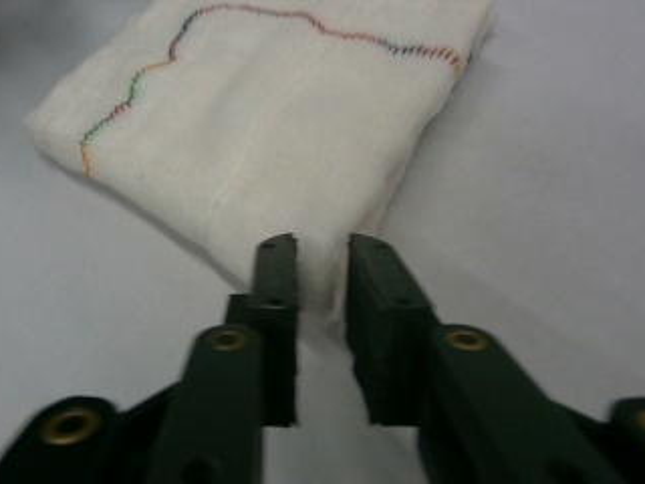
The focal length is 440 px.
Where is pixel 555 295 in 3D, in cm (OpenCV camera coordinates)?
(6.3, 1.5, 12.5)

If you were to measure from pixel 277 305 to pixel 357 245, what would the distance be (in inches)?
1.06

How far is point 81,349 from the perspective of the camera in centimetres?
13.0

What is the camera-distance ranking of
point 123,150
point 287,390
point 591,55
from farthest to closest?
point 591,55, point 123,150, point 287,390

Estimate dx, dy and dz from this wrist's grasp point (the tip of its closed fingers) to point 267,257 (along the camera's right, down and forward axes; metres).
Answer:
(-0.010, -0.003, -0.025)

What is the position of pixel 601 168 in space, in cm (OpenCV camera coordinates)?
(8.6, -2.3, 14.3)

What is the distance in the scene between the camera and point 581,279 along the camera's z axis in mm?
127

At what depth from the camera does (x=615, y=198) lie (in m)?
0.14

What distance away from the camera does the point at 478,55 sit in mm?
171

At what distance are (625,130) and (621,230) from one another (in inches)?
1.50

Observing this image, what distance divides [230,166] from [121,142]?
0.05 meters

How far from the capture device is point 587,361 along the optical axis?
4.58 inches

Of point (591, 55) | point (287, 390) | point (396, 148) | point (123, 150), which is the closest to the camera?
point (287, 390)

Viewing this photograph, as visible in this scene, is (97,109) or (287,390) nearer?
(287,390)

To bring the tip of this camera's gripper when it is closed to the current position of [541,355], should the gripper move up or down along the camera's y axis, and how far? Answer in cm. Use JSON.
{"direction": "down", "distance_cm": 2.3}

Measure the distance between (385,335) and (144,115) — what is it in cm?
12.5

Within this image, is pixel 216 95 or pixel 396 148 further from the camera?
pixel 216 95

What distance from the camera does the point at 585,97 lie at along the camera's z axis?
15.6cm

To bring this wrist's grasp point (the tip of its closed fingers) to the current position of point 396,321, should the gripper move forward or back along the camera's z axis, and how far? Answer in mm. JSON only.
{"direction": "back", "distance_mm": 41}

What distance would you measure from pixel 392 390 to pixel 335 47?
0.391ft

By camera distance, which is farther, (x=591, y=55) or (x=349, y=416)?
(x=591, y=55)

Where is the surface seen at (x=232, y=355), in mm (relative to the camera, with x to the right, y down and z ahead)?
(-13, 17, 63)

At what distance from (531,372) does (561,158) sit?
7.0 centimetres

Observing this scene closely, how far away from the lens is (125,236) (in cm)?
14.8

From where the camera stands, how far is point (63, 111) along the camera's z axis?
0.532 ft

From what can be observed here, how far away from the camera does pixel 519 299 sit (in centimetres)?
12.5

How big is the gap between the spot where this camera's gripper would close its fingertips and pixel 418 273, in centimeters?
3.5
